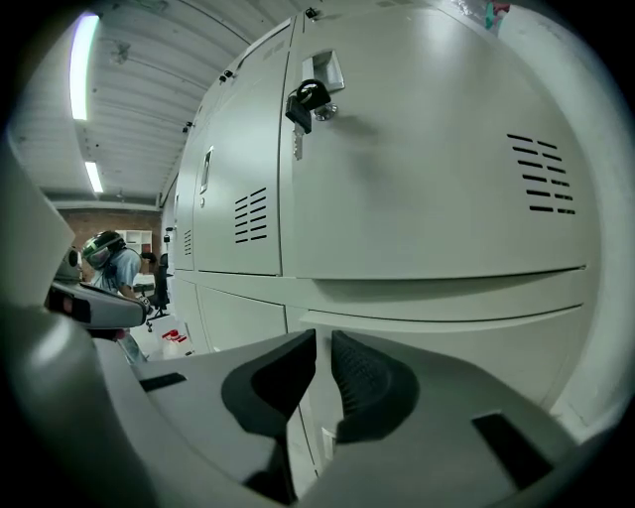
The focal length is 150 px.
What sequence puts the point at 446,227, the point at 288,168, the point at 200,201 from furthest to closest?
the point at 200,201 → the point at 288,168 → the point at 446,227

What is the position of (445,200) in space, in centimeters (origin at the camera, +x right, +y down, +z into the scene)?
(7.9, -3.4, 7.4)

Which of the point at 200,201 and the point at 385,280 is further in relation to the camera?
the point at 200,201

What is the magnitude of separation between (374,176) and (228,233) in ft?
0.68

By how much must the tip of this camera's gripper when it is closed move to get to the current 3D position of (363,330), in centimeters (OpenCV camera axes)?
(4.4, 1.0, 0.8)

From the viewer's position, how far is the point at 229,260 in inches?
8.03

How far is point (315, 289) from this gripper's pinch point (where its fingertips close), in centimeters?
3.5

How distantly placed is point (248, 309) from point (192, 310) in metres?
0.31

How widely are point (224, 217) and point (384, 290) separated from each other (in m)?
0.24

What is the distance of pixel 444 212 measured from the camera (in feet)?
0.25

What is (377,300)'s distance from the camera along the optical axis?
107mm

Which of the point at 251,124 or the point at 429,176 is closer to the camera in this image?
the point at 429,176

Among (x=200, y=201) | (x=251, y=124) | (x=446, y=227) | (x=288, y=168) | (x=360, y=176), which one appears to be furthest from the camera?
(x=200, y=201)

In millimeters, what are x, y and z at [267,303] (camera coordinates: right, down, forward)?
(-60, 56, 166)

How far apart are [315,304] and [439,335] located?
103 mm

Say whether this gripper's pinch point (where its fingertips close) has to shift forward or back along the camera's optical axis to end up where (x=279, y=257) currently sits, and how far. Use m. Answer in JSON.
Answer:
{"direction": "forward", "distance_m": 0.047}

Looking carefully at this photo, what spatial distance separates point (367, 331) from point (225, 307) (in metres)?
0.23

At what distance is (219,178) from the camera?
222mm

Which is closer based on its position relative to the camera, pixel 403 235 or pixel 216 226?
pixel 403 235

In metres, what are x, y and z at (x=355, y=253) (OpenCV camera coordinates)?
(0.025, -0.001, 0.102)

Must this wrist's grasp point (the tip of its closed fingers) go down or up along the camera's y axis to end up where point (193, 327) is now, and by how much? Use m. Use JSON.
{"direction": "down", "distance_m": 0.171}

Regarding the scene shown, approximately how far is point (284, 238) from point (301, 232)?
0.04m

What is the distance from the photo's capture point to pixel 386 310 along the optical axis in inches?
4.08

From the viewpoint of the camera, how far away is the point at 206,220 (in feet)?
0.81

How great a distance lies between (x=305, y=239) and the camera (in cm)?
11.9

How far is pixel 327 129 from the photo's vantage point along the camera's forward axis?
0.341 ft

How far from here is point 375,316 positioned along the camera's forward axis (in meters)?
0.11
